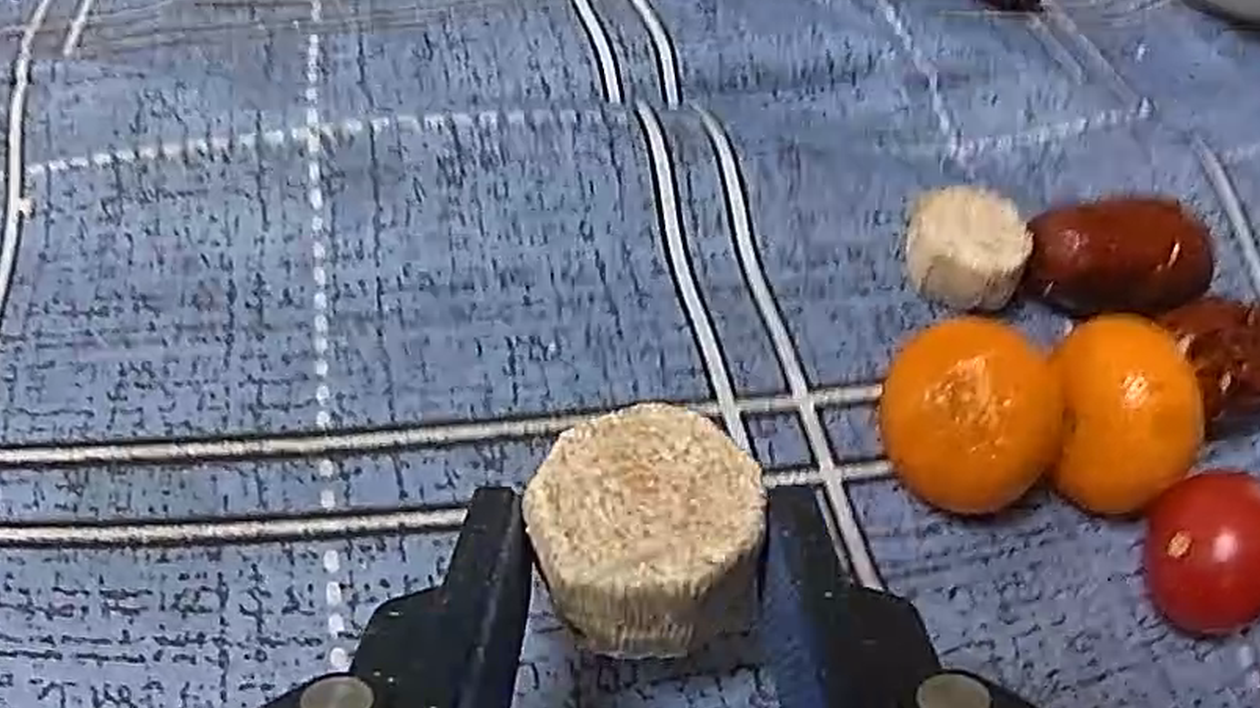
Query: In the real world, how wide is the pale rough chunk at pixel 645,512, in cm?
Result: 2.9 cm
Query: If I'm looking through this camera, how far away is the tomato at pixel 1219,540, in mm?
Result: 137 mm
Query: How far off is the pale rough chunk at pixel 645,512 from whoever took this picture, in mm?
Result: 115 mm
